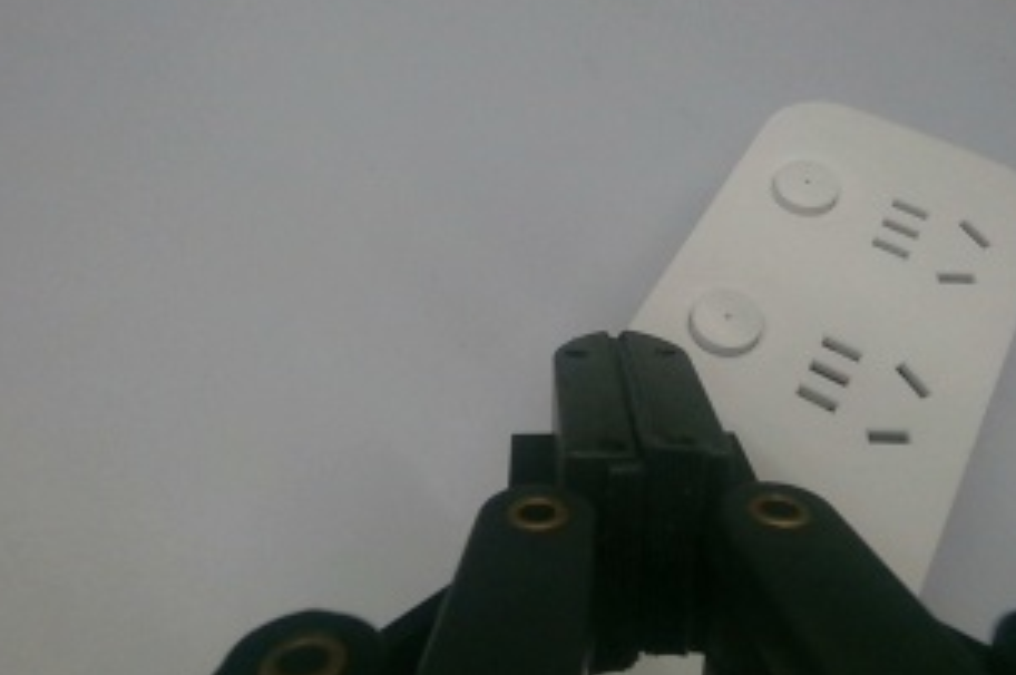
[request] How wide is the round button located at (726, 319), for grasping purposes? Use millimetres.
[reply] 14mm
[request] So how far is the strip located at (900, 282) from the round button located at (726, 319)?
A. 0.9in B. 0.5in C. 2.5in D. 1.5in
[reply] D
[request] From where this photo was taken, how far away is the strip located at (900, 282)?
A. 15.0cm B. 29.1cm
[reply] A
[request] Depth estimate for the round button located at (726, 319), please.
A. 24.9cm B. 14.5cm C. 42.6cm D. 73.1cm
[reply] B
